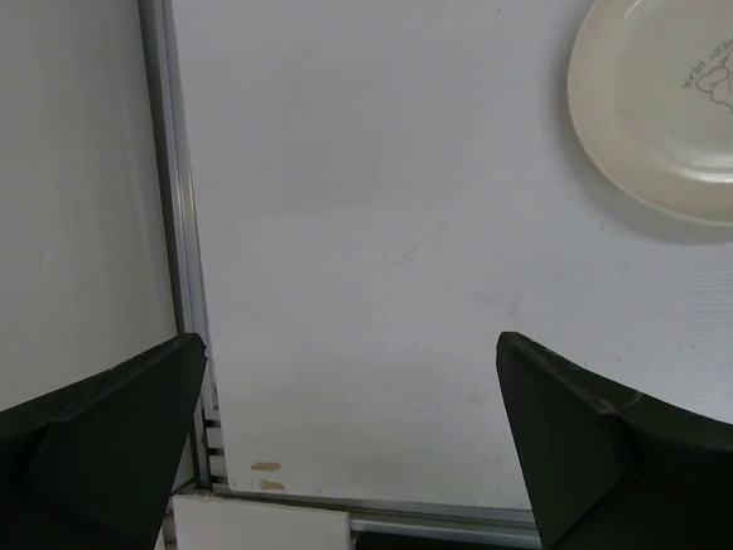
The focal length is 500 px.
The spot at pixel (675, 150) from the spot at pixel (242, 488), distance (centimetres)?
45.7
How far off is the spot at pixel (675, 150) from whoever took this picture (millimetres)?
327
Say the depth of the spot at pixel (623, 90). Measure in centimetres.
33.5
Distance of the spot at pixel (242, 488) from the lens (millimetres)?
468
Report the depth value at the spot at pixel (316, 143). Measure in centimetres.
42.3
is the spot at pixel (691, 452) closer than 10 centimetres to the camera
Yes
